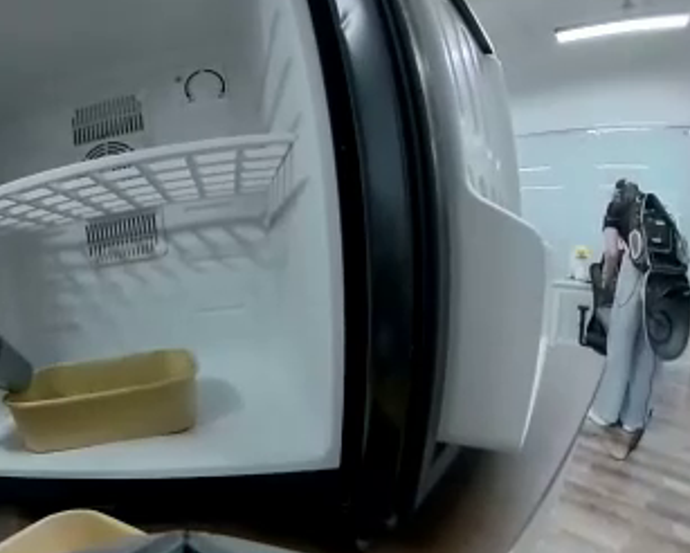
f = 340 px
Prompt: Say how far the spot at pixel 275,97 is from the spot at pixel 327,331. I need it in mm.
Response: 190

Prompt: Say how far the spot at pixel 50,441 is from the spot at pixel 187,68. I need it in mm.
Response: 429

Prompt: Say how far the spot at pixel 52,452 is from the spot at pixel 241,315. I need it in mm.
Response: 257

Prompt: Is the spot at pixel 275,97 more in the foreground than the spot at pixel 52,452?
Response: no

Prompt: please estimate depth for the spot at pixel 50,441
I need it in mm.
Response: 160

Prompt: Please tell me the depth of the spot at pixel 327,331 as seen from the camera. I need it in mm.
Response: 216

